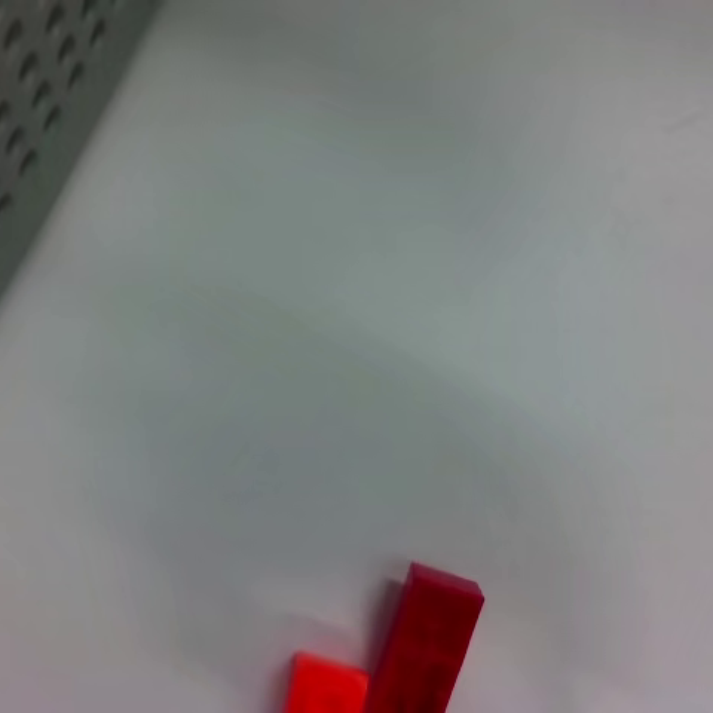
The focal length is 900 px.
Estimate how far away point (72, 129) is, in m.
0.20
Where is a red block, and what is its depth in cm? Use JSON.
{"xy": [440, 605], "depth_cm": 19.4}
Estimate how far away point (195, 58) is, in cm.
22.4
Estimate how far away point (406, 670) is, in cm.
19.2
